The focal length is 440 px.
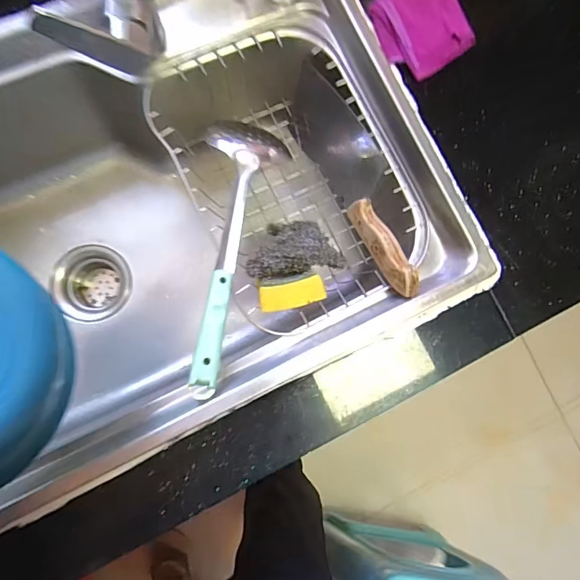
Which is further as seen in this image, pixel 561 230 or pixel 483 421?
pixel 483 421

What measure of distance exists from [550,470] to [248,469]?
121.6 centimetres

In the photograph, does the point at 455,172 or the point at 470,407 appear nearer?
the point at 455,172

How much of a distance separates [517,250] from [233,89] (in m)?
0.392

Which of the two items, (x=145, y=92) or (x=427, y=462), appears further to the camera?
(x=427, y=462)

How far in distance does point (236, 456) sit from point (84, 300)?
401mm

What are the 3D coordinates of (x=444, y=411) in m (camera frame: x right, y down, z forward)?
(0.433, 0.341, 1.245)

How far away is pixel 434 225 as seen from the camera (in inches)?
19.26

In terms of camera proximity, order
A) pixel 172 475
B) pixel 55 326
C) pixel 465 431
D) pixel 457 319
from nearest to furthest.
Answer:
pixel 55 326 < pixel 172 475 < pixel 457 319 < pixel 465 431

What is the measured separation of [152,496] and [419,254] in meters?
0.368

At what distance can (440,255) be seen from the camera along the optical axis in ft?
1.596

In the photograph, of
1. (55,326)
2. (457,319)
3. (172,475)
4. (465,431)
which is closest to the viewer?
(55,326)

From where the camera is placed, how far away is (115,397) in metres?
0.595

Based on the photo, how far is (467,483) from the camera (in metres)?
1.263

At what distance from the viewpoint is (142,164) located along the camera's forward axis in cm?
66.0

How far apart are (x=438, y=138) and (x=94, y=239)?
50.7 cm

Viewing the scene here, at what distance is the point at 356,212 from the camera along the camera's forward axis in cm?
49.3

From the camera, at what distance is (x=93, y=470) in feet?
1.334

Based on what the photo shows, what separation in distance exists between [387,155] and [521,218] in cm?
16.4

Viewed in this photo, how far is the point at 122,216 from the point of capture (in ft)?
2.234

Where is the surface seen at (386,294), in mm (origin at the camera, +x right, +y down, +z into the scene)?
(107, 5, 495)

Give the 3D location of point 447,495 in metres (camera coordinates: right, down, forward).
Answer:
(0.445, 0.583, 1.257)

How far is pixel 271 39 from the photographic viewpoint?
512 mm
